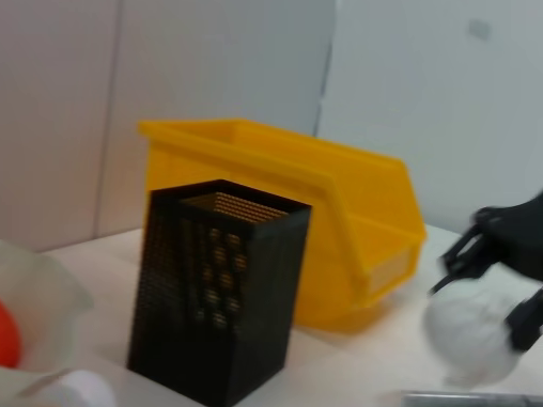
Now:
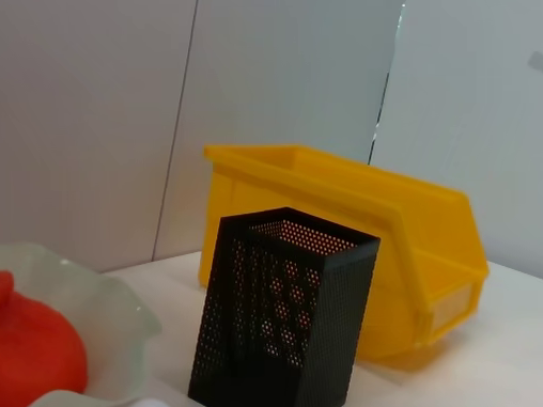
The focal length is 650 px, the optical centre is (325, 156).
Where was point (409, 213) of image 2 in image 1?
[349, 181]
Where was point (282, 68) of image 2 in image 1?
[220, 41]
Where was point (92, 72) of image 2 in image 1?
[17, 48]
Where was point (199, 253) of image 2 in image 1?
[140, 230]
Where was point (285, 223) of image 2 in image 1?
[219, 195]
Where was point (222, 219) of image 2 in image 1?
[152, 192]
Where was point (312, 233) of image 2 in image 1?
[247, 204]
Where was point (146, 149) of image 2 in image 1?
[80, 125]
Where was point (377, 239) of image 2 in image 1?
[309, 207]
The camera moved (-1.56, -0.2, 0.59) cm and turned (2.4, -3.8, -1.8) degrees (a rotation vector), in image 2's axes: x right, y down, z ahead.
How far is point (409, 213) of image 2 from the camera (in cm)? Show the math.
Same point in image 1: (349, 181)
Lens distortion: small
Corrected for the turn = (349, 181) rotated by (-2.4, 3.8, 1.8) degrees = (391, 210)
Parallax in x = 391 - 409 = -18 px
Pixels from centre = 391 - 325 = 66 px
Depth = (focal length * move right - pixels from centre * move ahead) / parallax = (650 * (-1.56) - 66 * 0.59) / (-18) = (-1014 - 38.94) / (-18) = -1052.94 / (-18) = 58.5 cm
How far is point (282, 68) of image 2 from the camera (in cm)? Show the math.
Same point in image 1: (220, 41)
Lens distortion: small
Corrected for the turn = (220, 41) rotated by (-2.4, 3.8, 1.8) degrees = (268, 67)
Parallax in x = 268 - 282 = -14 px
Pixels from centre = 268 - 325 = -57 px
Depth = (focal length * move right - pixels from centre * move ahead) / parallax = (650 * (-1.56) - (-57) * 0.59) / (-14) = (-1014 - (-33.63)) / (-14) = -980.37 / (-14) = 70.0 cm
